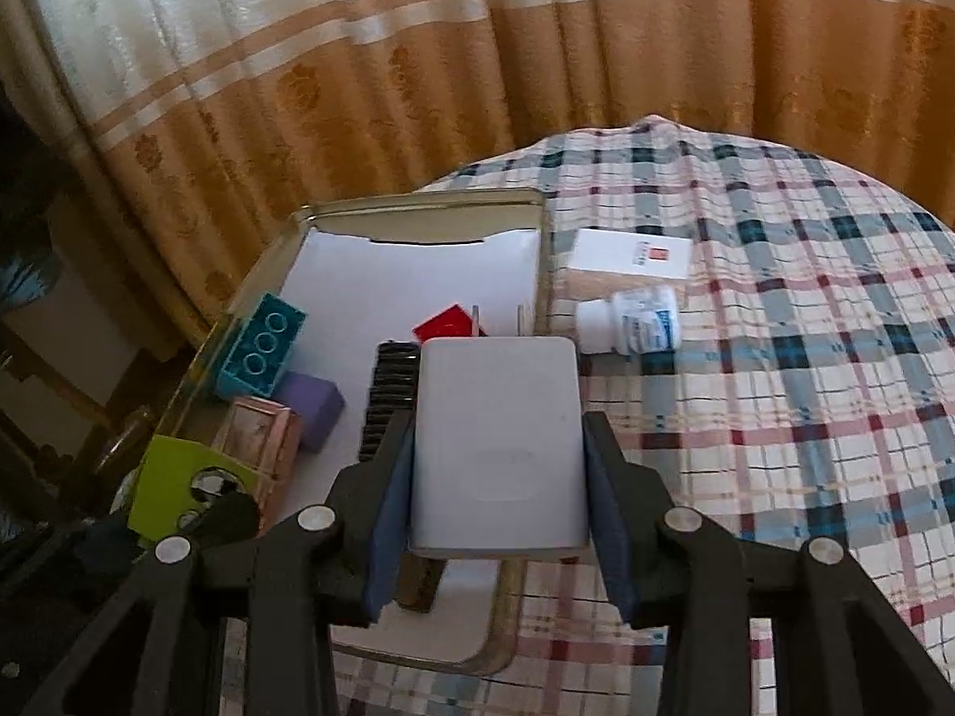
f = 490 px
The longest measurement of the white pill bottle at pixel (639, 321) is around 5.6 cm.
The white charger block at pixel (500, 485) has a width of 3.8 cm.
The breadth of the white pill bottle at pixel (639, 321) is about 3.5 cm.
